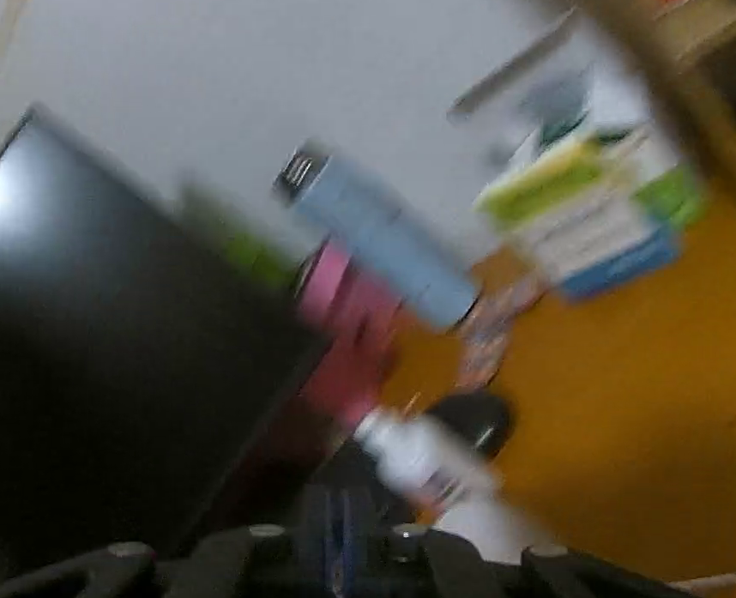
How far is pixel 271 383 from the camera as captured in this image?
50.3 centimetres

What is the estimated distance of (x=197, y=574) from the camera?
0.252ft

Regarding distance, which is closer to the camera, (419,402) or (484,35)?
(484,35)

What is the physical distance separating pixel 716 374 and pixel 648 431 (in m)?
0.05

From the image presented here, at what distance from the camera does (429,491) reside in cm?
40.0

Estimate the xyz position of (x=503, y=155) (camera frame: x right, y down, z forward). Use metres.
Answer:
(0.128, -0.136, 0.591)

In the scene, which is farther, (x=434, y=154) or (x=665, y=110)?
(x=434, y=154)

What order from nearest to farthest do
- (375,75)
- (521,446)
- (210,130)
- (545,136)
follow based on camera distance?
1. (521,446)
2. (545,136)
3. (375,75)
4. (210,130)

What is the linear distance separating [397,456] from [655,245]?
0.750 ft

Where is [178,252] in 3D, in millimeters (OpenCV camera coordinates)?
(-148, -38, 489)

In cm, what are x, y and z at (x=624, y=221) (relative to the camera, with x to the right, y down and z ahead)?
(17.3, -5.4, 41.0)

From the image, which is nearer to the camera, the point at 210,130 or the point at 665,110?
the point at 665,110

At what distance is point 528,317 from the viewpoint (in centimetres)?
52.9

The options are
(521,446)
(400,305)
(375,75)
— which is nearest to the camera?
(521,446)

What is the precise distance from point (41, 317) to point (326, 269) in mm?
307

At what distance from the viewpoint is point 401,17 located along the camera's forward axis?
0.52 m

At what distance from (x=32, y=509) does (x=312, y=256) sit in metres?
0.40

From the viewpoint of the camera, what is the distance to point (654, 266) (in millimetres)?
428

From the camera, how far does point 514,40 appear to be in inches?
19.96

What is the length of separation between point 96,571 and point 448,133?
1.836ft

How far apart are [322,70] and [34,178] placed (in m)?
0.27

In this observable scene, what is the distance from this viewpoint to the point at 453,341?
1.978ft

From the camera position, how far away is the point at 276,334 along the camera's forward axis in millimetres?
503
